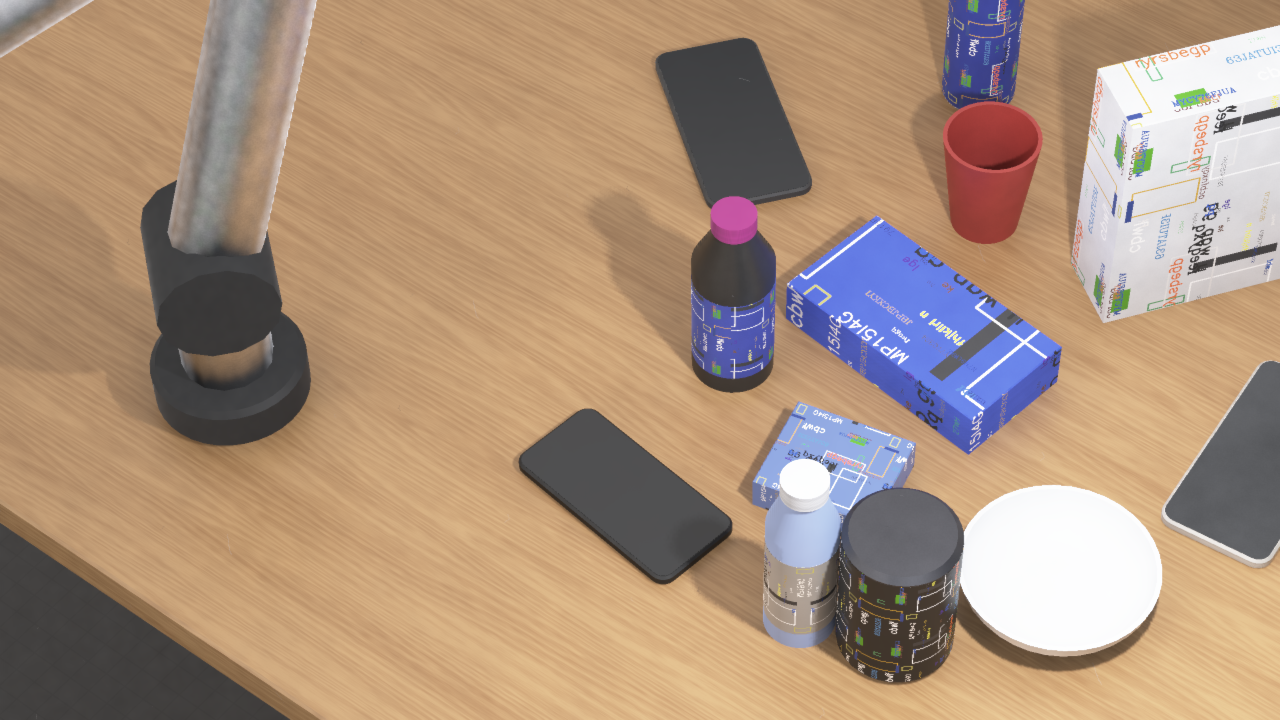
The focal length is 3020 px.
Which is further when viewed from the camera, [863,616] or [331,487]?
[331,487]

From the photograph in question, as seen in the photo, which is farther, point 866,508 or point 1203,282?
point 1203,282

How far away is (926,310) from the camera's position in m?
2.023

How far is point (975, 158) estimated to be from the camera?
211.3 cm

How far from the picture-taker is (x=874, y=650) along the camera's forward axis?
185.1 cm

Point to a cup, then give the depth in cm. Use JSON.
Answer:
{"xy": [989, 168], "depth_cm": 212.0}

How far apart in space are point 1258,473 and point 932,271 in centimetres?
25.7

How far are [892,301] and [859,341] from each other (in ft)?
0.128

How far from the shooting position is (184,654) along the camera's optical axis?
3008 millimetres

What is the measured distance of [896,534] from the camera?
1.814 meters

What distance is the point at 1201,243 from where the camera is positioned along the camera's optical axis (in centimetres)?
202.7

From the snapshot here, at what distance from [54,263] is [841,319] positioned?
0.554 meters

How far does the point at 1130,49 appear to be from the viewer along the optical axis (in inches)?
87.87

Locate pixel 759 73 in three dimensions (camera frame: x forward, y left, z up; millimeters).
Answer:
(2211, -87, 210)

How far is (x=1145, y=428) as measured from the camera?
6.570 ft

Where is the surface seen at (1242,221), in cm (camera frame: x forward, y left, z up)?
(202.3, -40.3, 9.3)

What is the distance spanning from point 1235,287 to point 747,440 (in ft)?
1.184

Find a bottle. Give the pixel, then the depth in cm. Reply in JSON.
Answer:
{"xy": [801, 557], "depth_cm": 182.1}

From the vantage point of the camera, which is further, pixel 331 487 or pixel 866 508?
pixel 331 487
